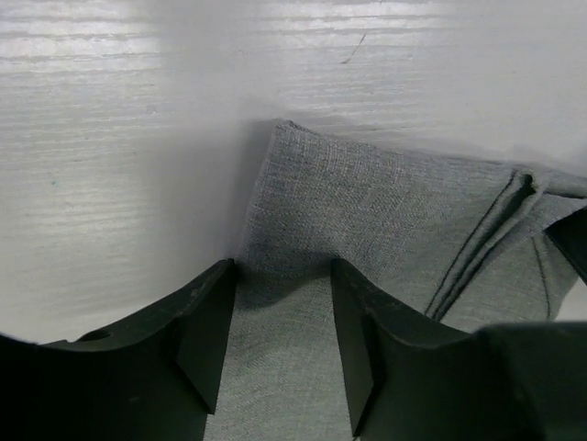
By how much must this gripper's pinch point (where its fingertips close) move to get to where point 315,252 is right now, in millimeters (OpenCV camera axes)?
(14, -5, -3)

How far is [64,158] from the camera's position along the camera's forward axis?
11.6cm

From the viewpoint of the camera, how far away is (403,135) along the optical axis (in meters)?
0.139

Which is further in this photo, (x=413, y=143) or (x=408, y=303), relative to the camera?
(x=408, y=303)

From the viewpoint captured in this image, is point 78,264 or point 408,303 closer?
point 78,264

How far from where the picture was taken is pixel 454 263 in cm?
16.8

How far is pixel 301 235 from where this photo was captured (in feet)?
0.465

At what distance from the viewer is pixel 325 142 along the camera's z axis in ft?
0.425

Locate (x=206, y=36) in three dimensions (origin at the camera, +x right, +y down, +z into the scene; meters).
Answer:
(-0.028, -0.058, 0.110)

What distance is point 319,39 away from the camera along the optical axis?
0.118m

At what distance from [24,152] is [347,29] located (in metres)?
0.112

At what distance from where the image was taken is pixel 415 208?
0.146 m

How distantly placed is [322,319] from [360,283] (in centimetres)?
6.4

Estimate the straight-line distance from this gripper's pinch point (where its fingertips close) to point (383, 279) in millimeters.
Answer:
49

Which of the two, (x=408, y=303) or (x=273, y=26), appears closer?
(x=273, y=26)

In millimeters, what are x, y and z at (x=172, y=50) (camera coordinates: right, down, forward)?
(-38, -54, 110)

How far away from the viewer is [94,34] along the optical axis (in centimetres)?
10.4

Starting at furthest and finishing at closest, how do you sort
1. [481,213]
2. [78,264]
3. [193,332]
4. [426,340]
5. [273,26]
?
[481,213], [78,264], [273,26], [193,332], [426,340]

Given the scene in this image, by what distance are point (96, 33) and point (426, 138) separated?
0.388ft

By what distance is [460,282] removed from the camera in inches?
6.79

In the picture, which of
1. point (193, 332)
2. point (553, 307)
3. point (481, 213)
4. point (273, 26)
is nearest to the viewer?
point (193, 332)

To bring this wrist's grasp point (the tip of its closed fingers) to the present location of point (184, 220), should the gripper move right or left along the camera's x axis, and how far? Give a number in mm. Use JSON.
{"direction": "left", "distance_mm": 36}

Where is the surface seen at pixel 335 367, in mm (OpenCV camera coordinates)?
(20, 73, 185)

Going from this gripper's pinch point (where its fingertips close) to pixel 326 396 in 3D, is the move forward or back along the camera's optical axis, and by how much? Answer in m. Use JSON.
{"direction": "forward", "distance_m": 0.045}

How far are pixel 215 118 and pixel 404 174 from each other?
7.4 centimetres

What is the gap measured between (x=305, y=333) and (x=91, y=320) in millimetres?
93
